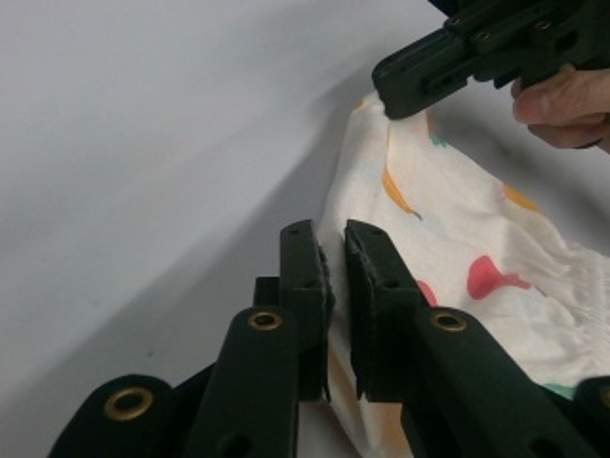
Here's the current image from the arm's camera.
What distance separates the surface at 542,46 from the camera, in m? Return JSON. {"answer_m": 0.172}
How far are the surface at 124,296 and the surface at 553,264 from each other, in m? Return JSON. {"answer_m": 0.192}
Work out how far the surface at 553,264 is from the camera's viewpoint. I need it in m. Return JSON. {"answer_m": 0.202}
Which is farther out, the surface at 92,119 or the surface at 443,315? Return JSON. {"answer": "surface at 92,119"}
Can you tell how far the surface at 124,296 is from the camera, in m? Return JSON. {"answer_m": 0.122}
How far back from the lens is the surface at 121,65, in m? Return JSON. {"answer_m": 0.171}
